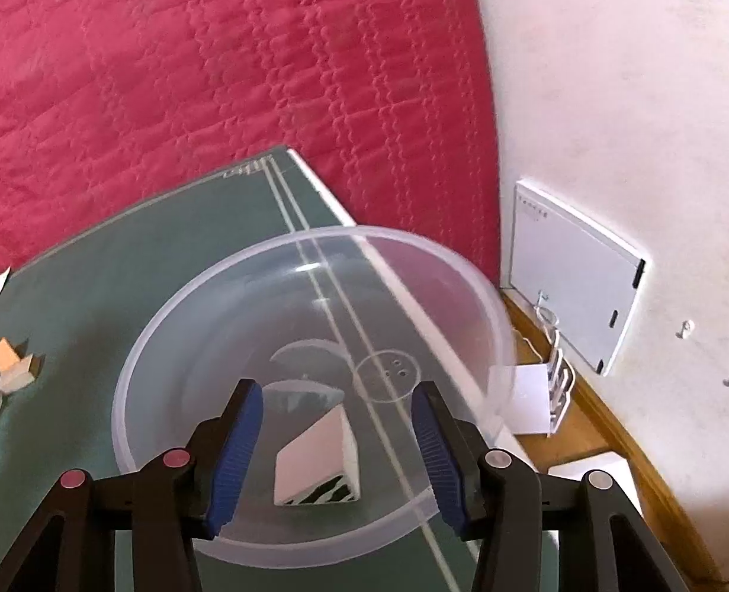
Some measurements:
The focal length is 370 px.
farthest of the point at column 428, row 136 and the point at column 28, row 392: point at column 428, row 136
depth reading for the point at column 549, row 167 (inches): 27.6
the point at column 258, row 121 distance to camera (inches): 23.9
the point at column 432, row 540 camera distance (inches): 5.1
